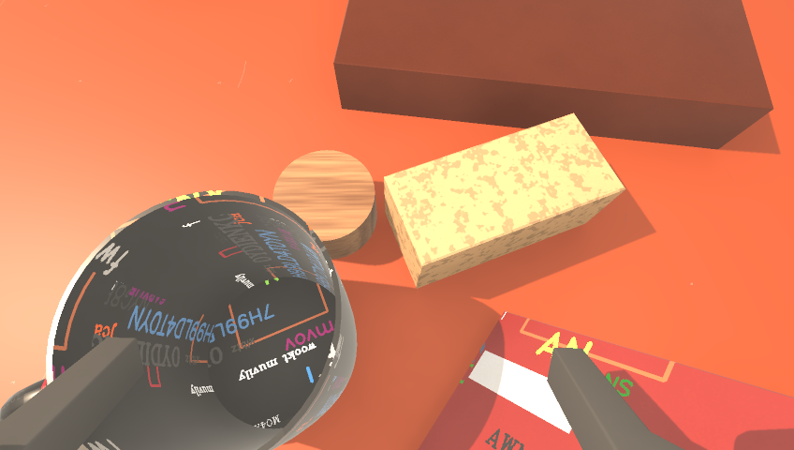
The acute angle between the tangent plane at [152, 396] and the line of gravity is 2 deg.
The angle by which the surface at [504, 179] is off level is 0 deg.
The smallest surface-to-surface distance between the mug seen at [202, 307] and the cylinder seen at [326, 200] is 0.4 inches.
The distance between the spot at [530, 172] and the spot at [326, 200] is 3.6 inches.
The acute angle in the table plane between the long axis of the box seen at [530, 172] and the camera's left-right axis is 21 deg.
